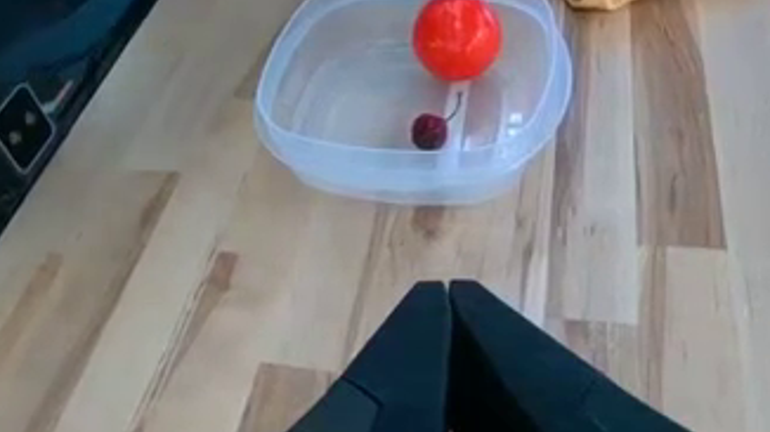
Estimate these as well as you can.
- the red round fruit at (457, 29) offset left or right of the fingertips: 3.5 cm right
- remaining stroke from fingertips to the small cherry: 33.8 cm
